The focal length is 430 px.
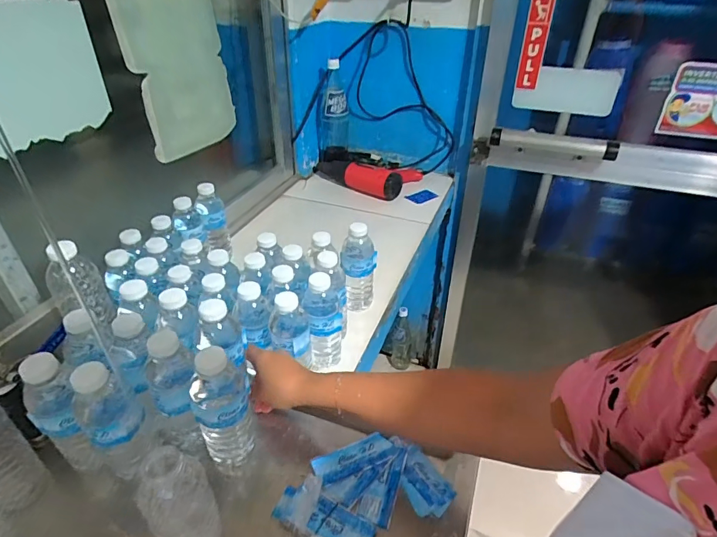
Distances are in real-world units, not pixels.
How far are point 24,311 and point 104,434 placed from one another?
0.28 m

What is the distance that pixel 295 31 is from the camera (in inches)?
42.03

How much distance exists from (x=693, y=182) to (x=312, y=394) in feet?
3.63

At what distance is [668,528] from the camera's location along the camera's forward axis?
0.21 meters

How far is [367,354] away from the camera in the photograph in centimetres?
74.2

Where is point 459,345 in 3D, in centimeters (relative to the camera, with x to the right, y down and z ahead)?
(49.4, 37.7, 211.2)

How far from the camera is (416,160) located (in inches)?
50.84

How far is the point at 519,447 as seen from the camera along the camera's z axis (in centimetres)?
38.9

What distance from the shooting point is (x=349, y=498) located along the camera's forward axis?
502 mm

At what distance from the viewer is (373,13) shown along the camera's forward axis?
3.781ft

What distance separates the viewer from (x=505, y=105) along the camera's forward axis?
114.0cm

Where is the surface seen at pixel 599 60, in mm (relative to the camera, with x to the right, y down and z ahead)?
(943, -812, 1688)

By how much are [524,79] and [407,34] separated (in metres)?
0.33

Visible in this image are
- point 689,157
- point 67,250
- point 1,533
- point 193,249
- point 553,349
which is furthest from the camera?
point 553,349

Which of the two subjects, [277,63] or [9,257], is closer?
[9,257]

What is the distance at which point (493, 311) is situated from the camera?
218.2 centimetres

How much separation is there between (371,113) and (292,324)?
874 mm

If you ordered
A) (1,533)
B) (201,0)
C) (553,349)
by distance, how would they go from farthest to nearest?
(553,349) → (201,0) → (1,533)

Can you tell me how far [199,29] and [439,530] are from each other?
917 mm

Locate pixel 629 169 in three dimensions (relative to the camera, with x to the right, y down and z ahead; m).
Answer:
(0.654, -0.240, 1.042)

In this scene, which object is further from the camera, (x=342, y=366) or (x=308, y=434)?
(x=342, y=366)

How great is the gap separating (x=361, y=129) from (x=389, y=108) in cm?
10.6

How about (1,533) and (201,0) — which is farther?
(201,0)
